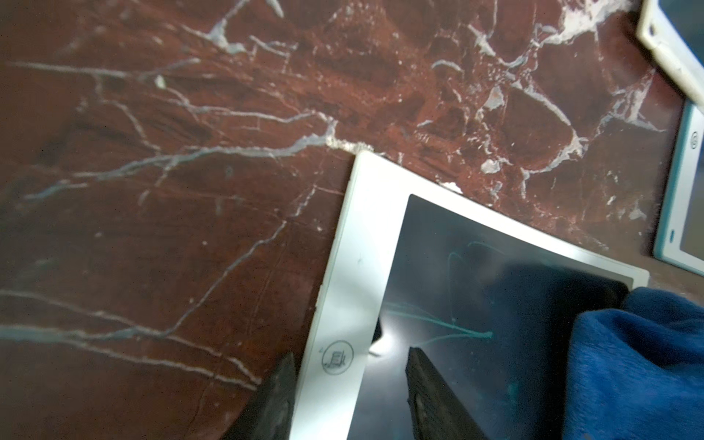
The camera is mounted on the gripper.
**If you want to line up with the drawing tablet located at (446, 280), is it a left or a right move?**
Should be right.

**If you want to line up with the white-framed tablet located at (392, 199), is it a left or a right move?**
Should be right.

**If you want to line up with the blue cloth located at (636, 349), is it a left or a right move?**
Should be right.

